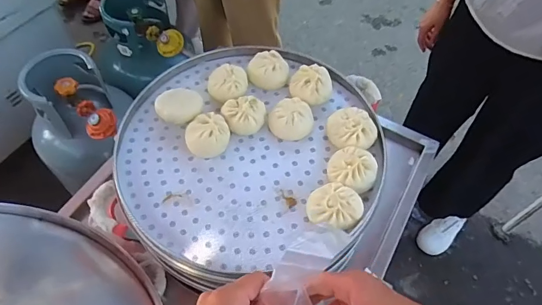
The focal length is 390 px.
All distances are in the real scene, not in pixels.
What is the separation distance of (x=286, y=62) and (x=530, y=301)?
129.9 centimetres

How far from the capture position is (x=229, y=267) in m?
0.59

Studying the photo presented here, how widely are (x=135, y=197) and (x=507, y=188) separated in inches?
60.63

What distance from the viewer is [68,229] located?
0.68 metres

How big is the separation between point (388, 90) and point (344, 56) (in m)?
0.28

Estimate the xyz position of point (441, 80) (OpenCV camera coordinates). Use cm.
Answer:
(46.9, -19.7, 107.5)

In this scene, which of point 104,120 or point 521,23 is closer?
point 521,23

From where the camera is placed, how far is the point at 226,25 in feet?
4.60

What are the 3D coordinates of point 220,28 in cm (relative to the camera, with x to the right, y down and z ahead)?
(-18.4, -45.0, 141.1)

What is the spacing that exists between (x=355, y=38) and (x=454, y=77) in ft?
3.37

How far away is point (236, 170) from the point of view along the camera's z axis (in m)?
0.68

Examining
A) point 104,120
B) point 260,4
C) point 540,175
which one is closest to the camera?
point 104,120

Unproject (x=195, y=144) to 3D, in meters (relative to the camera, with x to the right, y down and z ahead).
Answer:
(-0.131, -0.014, 0.674)

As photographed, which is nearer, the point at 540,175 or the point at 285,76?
the point at 285,76

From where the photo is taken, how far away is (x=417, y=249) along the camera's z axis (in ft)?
4.90

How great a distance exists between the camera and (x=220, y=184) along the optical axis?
0.67 metres

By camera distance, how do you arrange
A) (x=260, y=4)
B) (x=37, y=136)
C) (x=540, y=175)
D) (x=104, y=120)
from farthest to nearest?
1. (x=540, y=175)
2. (x=260, y=4)
3. (x=37, y=136)
4. (x=104, y=120)

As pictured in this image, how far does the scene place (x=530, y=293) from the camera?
1.40 meters

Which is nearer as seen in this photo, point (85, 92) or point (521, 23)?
point (521, 23)

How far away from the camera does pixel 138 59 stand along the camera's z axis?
1213 mm

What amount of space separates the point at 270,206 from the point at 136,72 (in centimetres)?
78.7

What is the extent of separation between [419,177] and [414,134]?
4.57 inches

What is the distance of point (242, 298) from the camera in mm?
340
